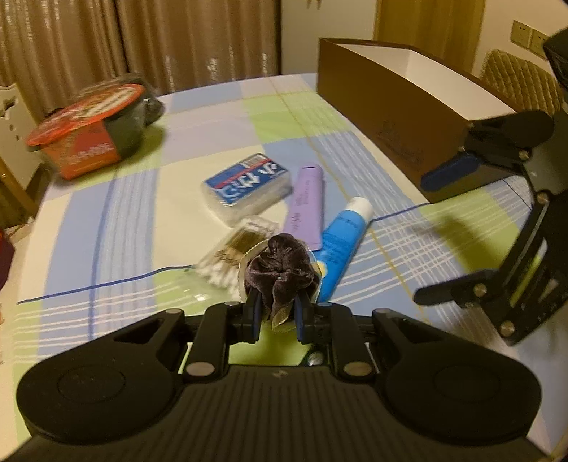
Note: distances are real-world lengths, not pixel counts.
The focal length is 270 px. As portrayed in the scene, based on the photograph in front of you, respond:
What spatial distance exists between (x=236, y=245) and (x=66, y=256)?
0.210m

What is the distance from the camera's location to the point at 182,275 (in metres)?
0.229

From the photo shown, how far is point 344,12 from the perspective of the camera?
2.069 ft

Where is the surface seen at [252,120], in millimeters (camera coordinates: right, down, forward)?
(-51, -178, 408)

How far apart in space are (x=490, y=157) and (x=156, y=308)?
0.948ft

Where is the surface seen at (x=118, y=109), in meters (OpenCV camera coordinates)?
(-0.212, -0.155, 0.271)

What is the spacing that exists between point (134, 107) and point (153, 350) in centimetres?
35.0

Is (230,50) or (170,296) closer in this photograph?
(170,296)

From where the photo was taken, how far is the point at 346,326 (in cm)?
8.6

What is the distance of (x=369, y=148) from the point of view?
364 millimetres

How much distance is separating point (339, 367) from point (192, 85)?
154.4cm

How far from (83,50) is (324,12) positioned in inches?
45.20

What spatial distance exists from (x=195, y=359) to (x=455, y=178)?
213mm

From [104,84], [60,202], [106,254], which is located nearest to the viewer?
[106,254]

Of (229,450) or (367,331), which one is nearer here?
(229,450)

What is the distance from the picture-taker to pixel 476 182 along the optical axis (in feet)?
0.974

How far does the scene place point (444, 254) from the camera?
243 mm

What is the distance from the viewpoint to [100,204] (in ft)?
0.939

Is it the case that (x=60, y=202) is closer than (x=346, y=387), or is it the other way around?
(x=346, y=387)

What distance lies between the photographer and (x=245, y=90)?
49.8 cm

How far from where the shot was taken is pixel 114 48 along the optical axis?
0.875m

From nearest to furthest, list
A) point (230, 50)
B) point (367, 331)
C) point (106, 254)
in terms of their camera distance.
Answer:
1. point (367, 331)
2. point (106, 254)
3. point (230, 50)

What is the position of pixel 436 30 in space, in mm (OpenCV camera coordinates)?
(485, -626, 567)
